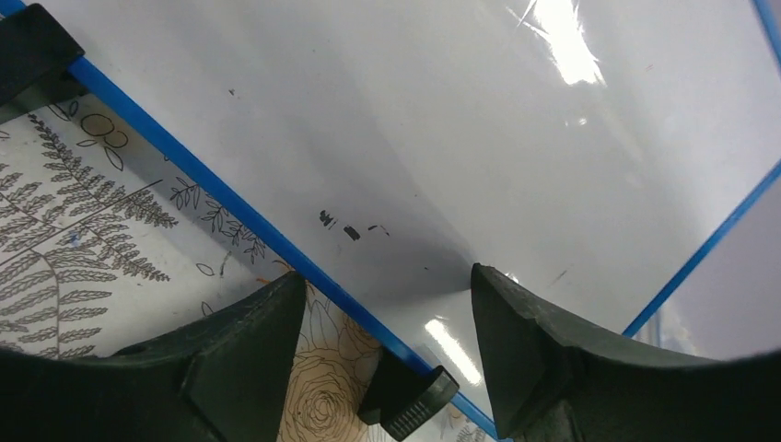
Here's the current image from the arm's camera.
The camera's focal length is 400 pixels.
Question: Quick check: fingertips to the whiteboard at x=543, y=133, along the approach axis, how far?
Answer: 4.7 centimetres

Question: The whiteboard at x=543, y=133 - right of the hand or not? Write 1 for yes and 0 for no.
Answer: 1

